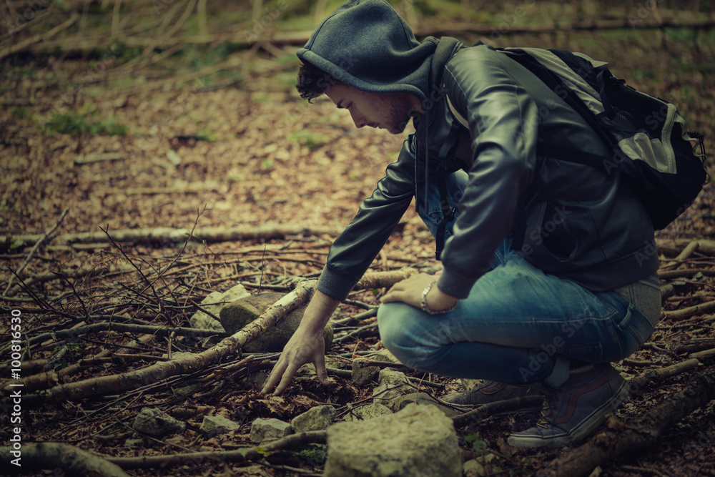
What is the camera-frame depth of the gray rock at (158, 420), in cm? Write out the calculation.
Edge pixels: (142, 408), (183, 431)
True span across the view ≈ 21.8 cm
Apparent span = √((183 - 142)² + (431 - 408)²) = 47 px
Focal length ≈ 470 px
Depth = focal length · true span / apparent span = 470 · 21.8 / 47 = 218.0 cm
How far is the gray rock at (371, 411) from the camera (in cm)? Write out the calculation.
Edge pixels: (343, 418), (388, 407)
True span across the view ≈ 22.8 cm
Apparent span = √((388 - 343)² + (418 - 407)²) = 46 px
Depth = focal length · true span / apparent span = 470 · 22.8 / 46 = 233.0 cm
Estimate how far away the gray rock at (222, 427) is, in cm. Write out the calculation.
Edge pixels: (204, 433), (238, 424)
True span across the view ≈ 16.7 cm
Apparent span = √((238 - 204)² + (433 - 424)²) = 35 px
Depth = focal length · true span / apparent span = 470 · 16.7 / 35 = 224.3 cm
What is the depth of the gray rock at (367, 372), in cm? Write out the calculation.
Edge pixels: (361, 357), (361, 385)
True span across the view ≈ 15.4 cm
Apparent span = 385 - 357 = 28 px
Depth = focal length · true span / apparent span = 470 · 15.4 / 28 = 258.5 cm
